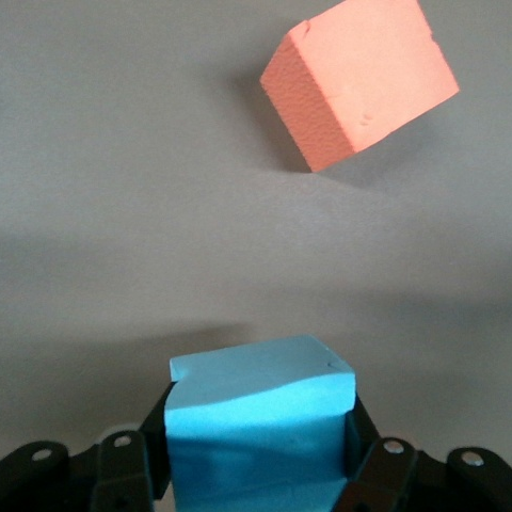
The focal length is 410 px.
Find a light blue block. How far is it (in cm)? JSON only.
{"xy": [256, 411], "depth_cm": 12.6}
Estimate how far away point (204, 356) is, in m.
0.168
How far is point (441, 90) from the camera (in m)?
0.184
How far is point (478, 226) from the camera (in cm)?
26.6
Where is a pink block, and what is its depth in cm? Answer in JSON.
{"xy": [363, 68], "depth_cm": 17.3}
